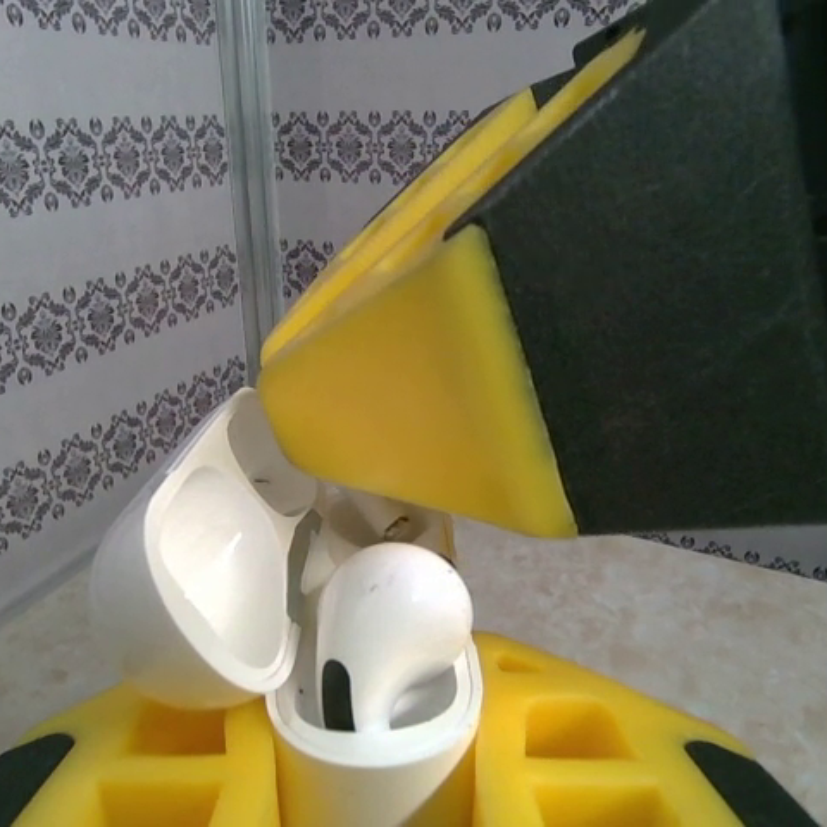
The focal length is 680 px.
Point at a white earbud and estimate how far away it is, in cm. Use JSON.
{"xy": [393, 615], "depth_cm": 6.3}
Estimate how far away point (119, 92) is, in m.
0.598
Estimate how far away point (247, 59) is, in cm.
69.7
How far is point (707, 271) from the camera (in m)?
0.066
